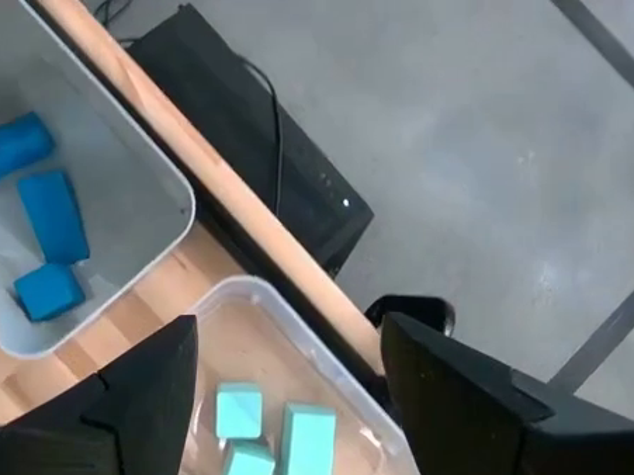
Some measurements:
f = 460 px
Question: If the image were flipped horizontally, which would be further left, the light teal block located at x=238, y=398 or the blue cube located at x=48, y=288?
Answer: The light teal block.

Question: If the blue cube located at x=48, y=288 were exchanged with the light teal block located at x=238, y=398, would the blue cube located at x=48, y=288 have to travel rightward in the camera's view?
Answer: Yes.

